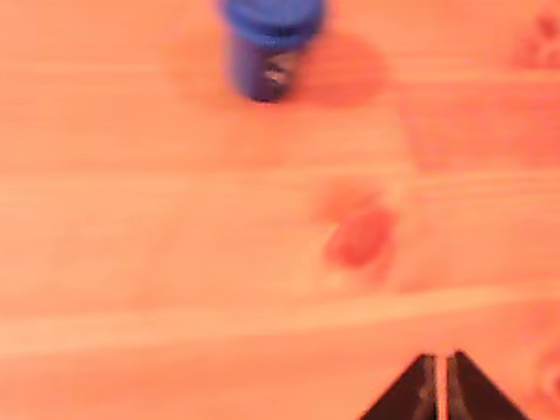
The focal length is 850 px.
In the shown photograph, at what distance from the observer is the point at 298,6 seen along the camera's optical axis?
0.273 metres

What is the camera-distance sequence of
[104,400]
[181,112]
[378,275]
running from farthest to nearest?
[181,112] → [378,275] → [104,400]

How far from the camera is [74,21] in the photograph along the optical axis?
31.2cm

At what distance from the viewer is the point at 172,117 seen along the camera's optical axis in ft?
0.973

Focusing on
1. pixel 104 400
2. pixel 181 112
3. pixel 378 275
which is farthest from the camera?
pixel 181 112

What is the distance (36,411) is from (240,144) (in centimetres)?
10.6

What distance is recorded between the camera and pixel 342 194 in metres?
0.289

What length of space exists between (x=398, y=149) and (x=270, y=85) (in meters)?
0.051

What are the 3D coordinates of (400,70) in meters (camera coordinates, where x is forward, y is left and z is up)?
(0.321, -0.046, 0.053)

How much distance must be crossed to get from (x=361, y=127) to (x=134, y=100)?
0.256 ft

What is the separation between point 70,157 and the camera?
11.18 inches

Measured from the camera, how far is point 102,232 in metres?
0.272

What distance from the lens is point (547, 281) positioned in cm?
28.1

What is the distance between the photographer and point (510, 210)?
0.294 meters

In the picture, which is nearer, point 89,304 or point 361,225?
point 89,304

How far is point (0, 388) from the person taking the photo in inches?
9.62

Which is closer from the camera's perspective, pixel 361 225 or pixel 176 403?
pixel 176 403

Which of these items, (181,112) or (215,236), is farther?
(181,112)

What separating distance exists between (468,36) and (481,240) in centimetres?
9.5

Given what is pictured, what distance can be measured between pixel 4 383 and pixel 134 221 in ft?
0.196

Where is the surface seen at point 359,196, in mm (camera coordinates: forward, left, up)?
(289, -27, 4)

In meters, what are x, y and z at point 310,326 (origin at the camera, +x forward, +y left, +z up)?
(0.263, -0.009, -0.036)

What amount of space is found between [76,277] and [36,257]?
0.043 ft
